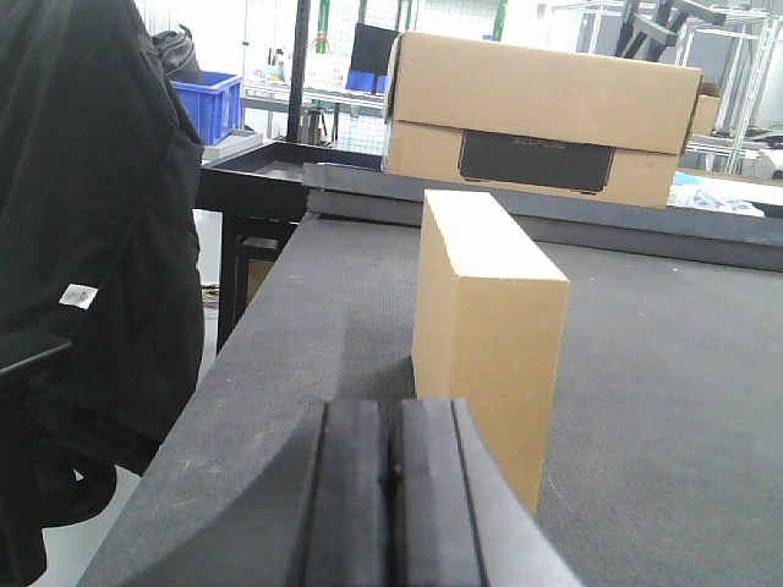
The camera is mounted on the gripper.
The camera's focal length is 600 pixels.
Find the real distance, not the image one, between the blue plastic crate located at column 211, row 103 and the large cardboard carton located at column 575, row 125.
A) 3.3 ft
B) 1.6 ft
=> A
How wide does the large cardboard carton located at column 575, row 125 measure?
A) 0.4 ft
B) 0.7 ft
=> B
the depth at the large cardboard carton located at column 575, row 125?
A) 0.8 ft
B) 0.4 ft
C) 3.1 ft
D) 1.6 ft
=> C
How long is the large cardboard carton located at column 575, row 125 in actual size?
A) 1.6 ft
B) 0.8 ft
=> A
